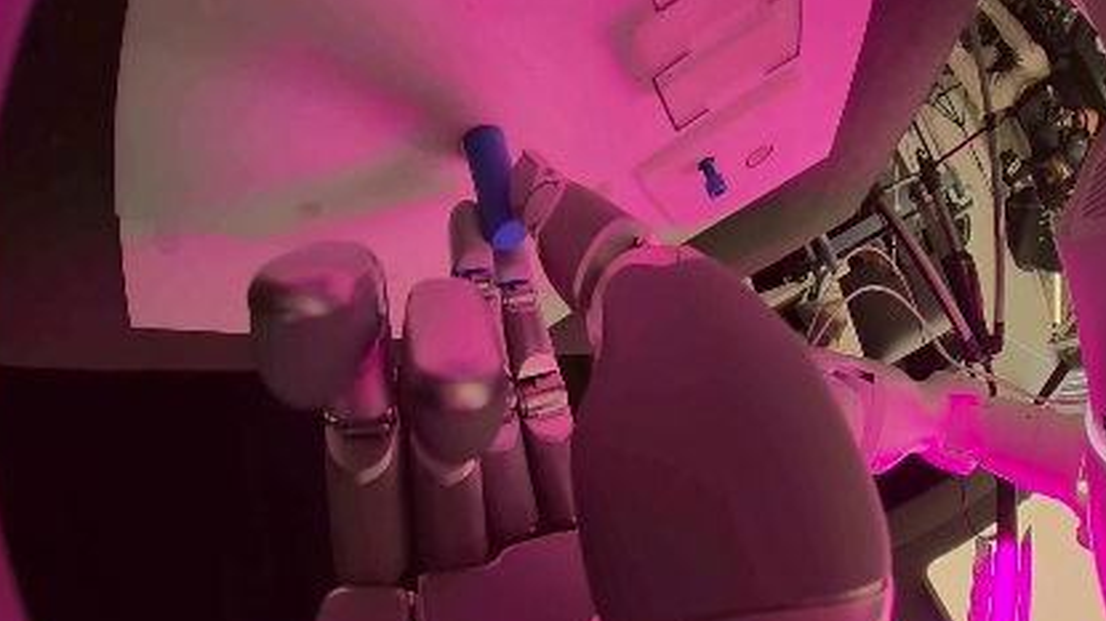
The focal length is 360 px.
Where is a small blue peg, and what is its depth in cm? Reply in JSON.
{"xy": [491, 179], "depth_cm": 12.4}
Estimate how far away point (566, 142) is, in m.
0.167
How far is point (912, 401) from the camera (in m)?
0.329
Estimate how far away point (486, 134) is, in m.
0.130
